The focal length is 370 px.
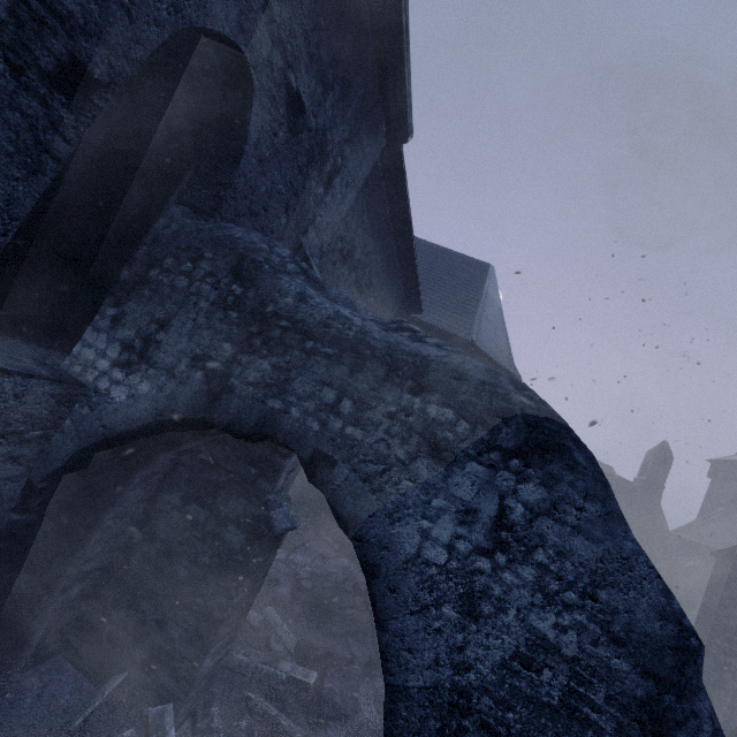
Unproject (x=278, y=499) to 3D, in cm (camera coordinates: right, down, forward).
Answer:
(-97, 140, 395)

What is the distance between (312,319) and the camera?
2439 millimetres

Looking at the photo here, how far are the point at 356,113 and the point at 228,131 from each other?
6.17 feet

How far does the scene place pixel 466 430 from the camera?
6.55ft

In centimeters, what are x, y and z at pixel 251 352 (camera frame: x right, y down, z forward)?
(-80, -11, 251)

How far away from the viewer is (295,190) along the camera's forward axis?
155 inches

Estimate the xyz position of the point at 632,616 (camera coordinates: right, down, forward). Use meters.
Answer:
(1.13, 1.07, 1.58)

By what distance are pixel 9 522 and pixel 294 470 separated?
7.49 feet

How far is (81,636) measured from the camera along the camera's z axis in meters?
3.68

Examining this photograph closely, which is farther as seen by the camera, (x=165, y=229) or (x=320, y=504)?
(x=320, y=504)

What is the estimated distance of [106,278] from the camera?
288cm

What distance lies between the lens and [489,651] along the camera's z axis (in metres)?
1.67

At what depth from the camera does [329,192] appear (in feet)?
14.9

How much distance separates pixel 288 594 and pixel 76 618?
3020 mm

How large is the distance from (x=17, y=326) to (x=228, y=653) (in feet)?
12.3

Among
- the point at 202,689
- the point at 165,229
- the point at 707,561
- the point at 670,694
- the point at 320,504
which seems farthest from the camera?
the point at 707,561

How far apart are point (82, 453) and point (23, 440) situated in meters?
0.34

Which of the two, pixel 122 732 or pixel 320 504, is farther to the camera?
pixel 320 504

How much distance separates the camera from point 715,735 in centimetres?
149

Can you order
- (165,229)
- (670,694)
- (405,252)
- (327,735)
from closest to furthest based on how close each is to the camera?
1. (670,694)
2. (165,229)
3. (327,735)
4. (405,252)

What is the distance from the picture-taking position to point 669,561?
23406 millimetres

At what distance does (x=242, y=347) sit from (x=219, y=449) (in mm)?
1838
